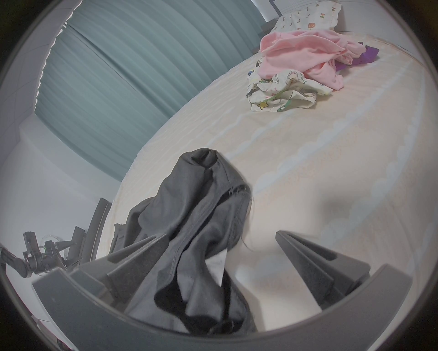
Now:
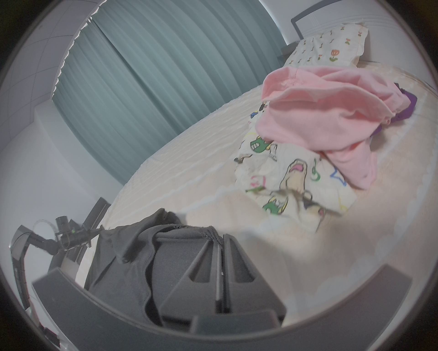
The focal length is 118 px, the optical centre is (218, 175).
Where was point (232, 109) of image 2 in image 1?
[225, 81]
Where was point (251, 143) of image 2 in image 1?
[256, 84]
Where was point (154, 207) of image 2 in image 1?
[173, 159]
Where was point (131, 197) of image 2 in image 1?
[140, 174]
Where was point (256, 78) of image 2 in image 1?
[241, 56]
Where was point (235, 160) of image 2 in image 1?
[248, 94]
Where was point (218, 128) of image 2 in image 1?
[217, 94]
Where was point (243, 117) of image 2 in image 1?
[239, 81]
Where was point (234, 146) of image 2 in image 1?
[239, 97]
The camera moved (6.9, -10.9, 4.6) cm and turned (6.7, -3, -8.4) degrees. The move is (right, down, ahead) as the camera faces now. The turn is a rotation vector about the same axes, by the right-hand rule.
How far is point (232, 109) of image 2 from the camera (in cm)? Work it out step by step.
Match in image 1: (225, 81)
Lens distortion: too large to triangulate
Depth by eye ≈ 58.5 cm
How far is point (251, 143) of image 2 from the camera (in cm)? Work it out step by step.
Match in image 1: (256, 84)
Lens distortion: too large to triangulate
Depth by eye ≈ 18.7 cm
